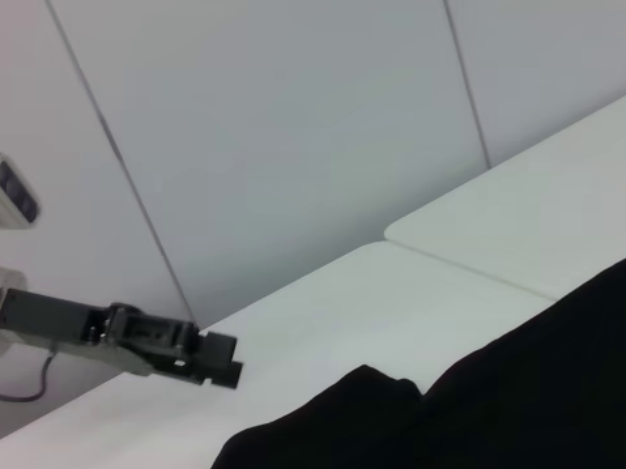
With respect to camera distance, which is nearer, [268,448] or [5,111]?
[268,448]

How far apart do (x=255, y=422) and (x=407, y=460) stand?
0.502 feet

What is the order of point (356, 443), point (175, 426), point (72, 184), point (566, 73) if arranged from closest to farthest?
1. point (356, 443)
2. point (175, 426)
3. point (72, 184)
4. point (566, 73)

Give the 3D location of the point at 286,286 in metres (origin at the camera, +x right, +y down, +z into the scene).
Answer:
(-0.027, 0.054, 0.819)

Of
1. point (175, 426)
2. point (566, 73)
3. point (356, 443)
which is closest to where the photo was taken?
point (356, 443)

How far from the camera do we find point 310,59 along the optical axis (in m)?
0.822

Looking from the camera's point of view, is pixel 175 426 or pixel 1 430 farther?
pixel 1 430

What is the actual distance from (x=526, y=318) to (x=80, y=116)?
447mm

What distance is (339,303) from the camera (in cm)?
74.1

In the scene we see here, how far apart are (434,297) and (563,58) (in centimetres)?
42.0

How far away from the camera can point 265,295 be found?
873 mm

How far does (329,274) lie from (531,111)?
1.111 ft

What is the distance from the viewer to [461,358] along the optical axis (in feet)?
1.915

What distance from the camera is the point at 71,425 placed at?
2.327ft

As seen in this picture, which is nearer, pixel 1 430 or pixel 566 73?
pixel 1 430

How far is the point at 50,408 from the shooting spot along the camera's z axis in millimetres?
796

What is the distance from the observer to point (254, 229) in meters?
0.850

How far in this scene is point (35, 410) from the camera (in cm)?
79.4

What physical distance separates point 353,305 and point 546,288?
179 millimetres

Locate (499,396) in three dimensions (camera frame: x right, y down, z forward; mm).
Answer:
(121, 105, 515)

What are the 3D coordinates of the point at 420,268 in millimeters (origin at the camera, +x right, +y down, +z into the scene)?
(101, 32, 746)

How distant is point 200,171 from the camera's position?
2.664 feet

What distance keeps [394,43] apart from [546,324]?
15.83 inches
